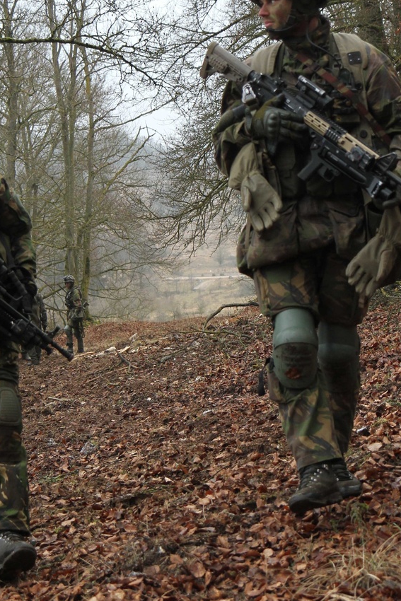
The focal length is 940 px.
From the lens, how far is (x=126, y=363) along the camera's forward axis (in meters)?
13.4

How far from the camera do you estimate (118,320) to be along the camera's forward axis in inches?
1393

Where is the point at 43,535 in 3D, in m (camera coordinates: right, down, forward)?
(-0.85, 1.28, 5.05)

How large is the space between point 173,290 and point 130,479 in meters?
43.9

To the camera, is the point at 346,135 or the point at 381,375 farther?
the point at 381,375

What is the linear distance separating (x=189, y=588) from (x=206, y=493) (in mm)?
1424

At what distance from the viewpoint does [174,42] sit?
12.9 m

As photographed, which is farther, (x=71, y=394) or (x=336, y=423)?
(x=71, y=394)

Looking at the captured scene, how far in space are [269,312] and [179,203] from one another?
1015 centimetres

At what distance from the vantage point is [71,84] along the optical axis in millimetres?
32228

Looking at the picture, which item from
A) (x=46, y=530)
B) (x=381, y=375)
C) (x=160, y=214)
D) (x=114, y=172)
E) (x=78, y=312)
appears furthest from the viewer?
(x=114, y=172)

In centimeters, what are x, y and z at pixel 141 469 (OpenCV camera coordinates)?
(-39, 112, 622)

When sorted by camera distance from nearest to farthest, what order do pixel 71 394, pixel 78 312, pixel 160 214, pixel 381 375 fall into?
pixel 381 375 → pixel 71 394 → pixel 160 214 → pixel 78 312

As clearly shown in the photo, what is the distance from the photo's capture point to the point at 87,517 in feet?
17.3

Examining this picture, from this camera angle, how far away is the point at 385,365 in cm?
835

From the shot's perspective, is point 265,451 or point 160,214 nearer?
point 265,451

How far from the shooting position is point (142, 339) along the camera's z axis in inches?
748

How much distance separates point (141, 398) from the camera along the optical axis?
1010 centimetres

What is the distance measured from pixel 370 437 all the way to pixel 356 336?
1.32 m

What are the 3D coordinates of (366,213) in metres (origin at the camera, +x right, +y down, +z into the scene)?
(0.72, -0.38, 4.16)

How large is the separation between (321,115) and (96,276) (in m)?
29.8

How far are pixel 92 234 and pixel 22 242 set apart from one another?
2838 centimetres

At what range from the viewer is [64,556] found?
14.7 feet
